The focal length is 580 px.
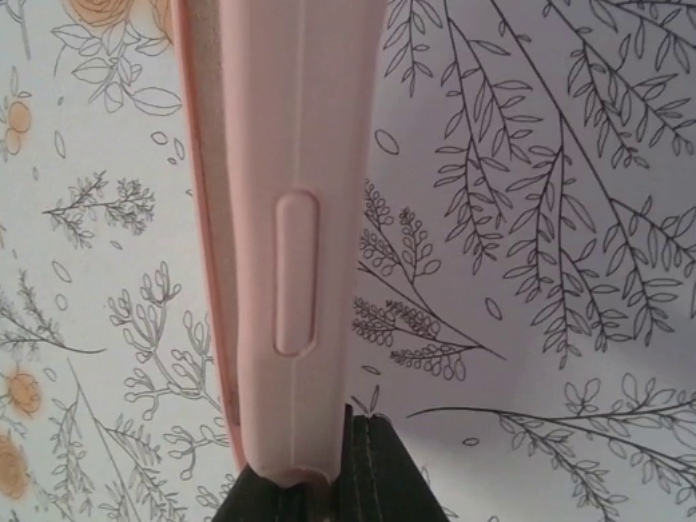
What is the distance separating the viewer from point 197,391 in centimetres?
18.0

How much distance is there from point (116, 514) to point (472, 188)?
17.4cm

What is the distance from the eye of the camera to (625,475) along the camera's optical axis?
127 mm

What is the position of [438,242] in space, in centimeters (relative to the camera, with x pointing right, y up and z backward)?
(2.1, 0.5, -13.9)

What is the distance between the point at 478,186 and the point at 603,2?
0.145 ft

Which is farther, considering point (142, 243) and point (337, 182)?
point (142, 243)

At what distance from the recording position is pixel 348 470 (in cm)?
7.5

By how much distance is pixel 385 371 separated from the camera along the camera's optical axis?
150mm

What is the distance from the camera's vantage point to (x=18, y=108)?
20.1 centimetres

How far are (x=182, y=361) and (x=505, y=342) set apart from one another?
102 mm

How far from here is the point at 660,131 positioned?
0.378ft

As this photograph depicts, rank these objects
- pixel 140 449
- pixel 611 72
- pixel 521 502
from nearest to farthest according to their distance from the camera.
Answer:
pixel 611 72 → pixel 521 502 → pixel 140 449

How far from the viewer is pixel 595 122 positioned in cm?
12.0

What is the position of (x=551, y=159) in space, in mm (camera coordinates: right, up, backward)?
(43, 22, -125)

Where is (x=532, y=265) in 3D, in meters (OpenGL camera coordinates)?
(0.041, -0.001, -0.129)

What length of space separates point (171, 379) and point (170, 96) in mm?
90

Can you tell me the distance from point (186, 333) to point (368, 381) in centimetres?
6.3

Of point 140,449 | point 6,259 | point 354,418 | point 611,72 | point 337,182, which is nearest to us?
point 337,182

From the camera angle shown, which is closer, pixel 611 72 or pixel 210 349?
pixel 611 72

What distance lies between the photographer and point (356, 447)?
81 mm

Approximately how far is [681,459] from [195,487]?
0.14 meters

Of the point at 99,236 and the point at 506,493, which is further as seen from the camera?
the point at 99,236

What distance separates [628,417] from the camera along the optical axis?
125mm
